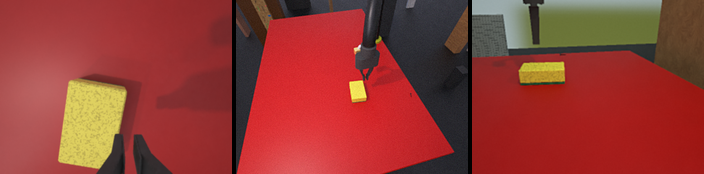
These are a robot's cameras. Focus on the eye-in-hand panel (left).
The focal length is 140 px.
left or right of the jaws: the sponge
Left for the sponge.

